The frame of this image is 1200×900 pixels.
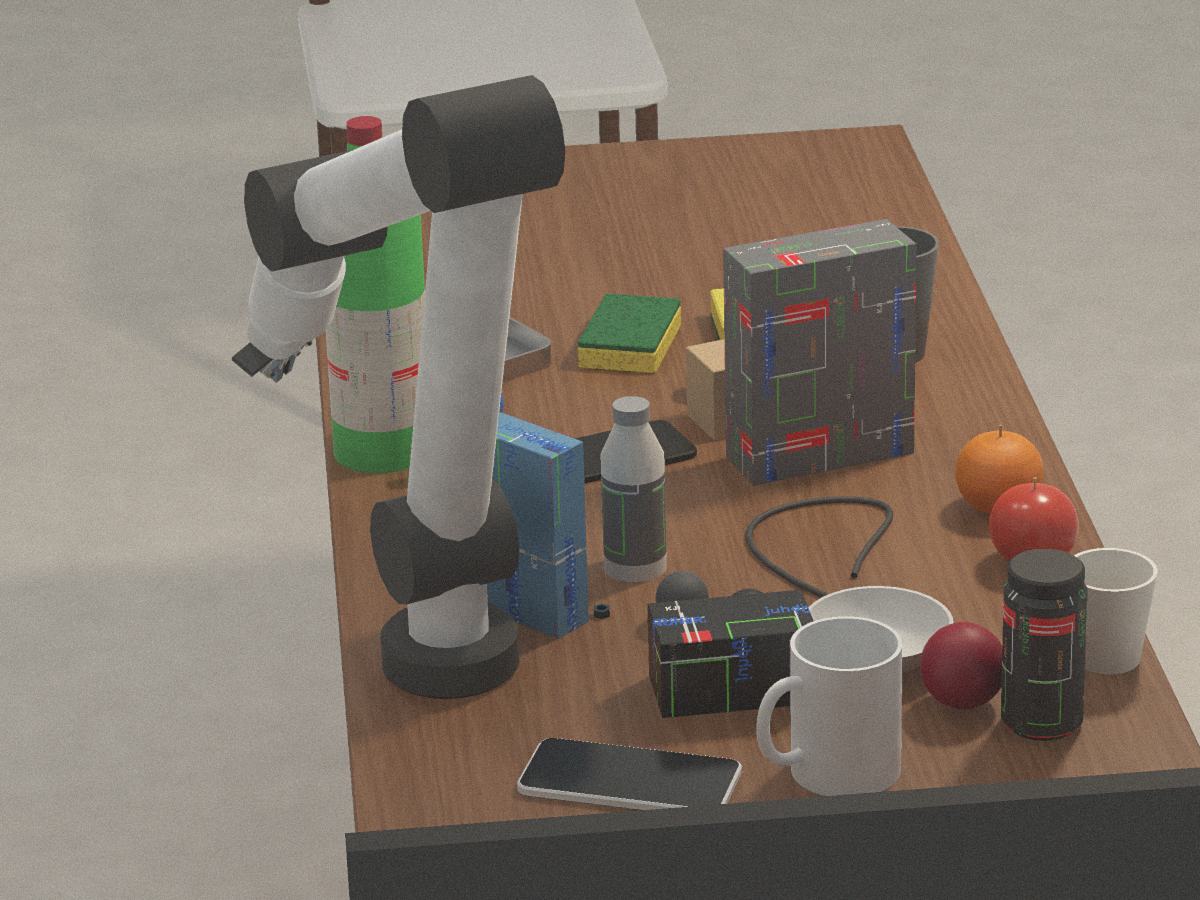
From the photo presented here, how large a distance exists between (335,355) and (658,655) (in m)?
0.521

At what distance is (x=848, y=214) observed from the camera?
3776 mm

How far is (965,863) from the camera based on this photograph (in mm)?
2157

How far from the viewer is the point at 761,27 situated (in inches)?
242.34

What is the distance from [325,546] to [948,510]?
4.925 feet

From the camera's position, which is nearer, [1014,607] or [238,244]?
[1014,607]

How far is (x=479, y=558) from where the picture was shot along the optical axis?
289.0 cm

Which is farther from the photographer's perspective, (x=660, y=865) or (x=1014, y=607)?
(x=1014, y=607)

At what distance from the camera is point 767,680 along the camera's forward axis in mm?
2886

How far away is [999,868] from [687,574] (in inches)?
34.39

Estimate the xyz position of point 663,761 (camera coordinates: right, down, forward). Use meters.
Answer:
(0.048, 0.234, 2.815)

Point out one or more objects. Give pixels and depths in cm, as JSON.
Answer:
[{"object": "mug", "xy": [840, 707], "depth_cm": 274.3}]

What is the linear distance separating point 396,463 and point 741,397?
310 millimetres

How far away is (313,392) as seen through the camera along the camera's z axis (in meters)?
4.943

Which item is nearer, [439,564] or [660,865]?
[660,865]

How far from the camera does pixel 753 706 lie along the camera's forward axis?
9.495 feet

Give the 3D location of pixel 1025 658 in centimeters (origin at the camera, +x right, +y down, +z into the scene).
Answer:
(31.9, 15.6, 280.9)

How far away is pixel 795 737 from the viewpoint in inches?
109.60
